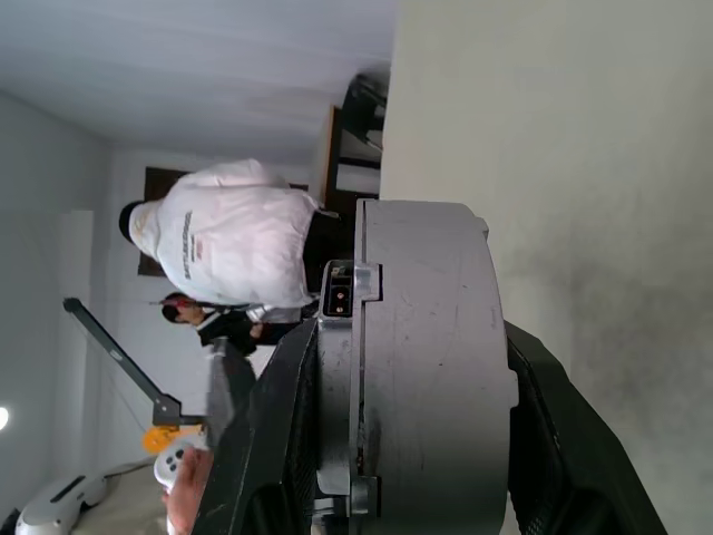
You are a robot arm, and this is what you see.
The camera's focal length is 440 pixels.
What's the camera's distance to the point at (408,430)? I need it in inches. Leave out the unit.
2.6

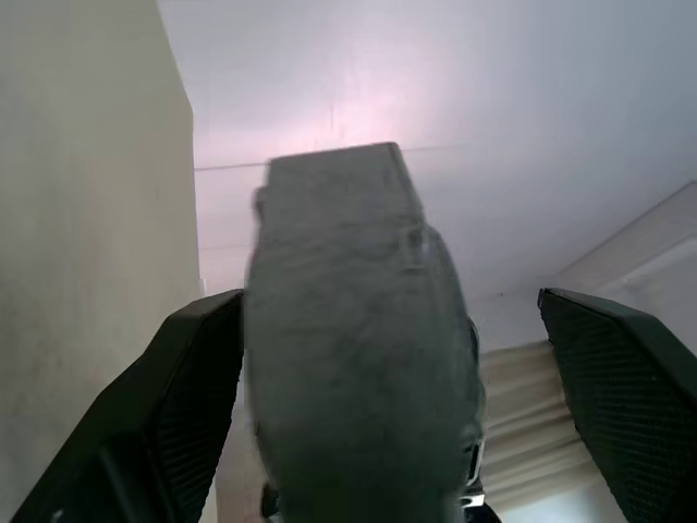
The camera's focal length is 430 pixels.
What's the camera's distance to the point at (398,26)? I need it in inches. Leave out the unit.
30.9

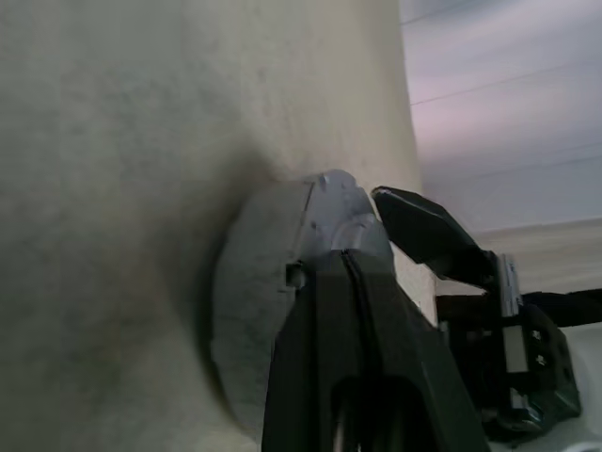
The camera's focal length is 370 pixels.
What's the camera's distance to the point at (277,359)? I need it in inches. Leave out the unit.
2.5

